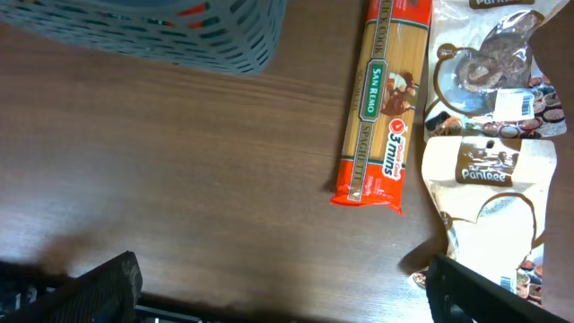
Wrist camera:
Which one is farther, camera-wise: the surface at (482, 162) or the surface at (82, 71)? Comparing the surface at (482, 162) with the surface at (82, 71), the object at greater depth is the surface at (82, 71).
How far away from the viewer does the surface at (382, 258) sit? The picture puts the surface at (382, 258) at a depth of 39.8 centimeters.
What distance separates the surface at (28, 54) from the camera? The camera depth at the surface at (28, 54) is 46.5 centimeters.
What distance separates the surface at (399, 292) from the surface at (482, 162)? A string stretched from the surface at (399, 292) to the surface at (482, 162) would measure 20.3 centimeters.
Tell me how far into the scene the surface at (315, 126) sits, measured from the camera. The picture puts the surface at (315, 126) at a depth of 41.2 centimeters.
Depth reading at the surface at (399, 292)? Seen from the camera, the surface at (399, 292) lies at a depth of 39.5 centimeters.
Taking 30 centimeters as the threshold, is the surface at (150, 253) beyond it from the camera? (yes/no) yes
